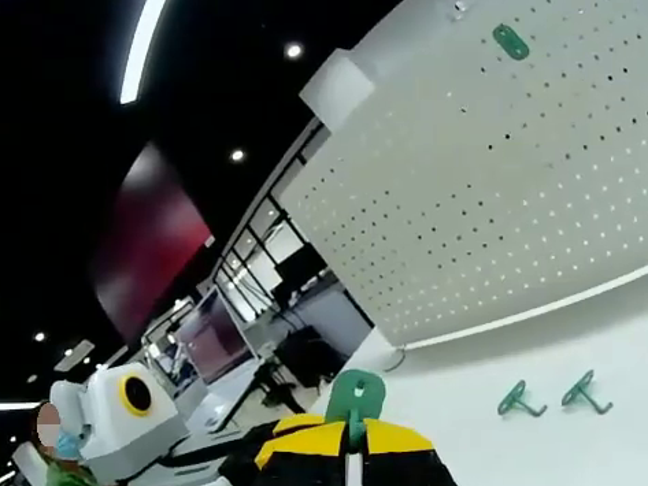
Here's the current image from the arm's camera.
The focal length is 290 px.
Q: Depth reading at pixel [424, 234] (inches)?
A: 15.1 in
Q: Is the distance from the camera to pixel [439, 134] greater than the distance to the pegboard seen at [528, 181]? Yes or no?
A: yes
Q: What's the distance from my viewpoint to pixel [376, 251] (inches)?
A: 17.7 in
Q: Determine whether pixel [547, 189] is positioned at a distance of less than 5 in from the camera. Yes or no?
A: no
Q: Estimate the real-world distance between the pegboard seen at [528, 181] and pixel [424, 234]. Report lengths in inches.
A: 6.4 in
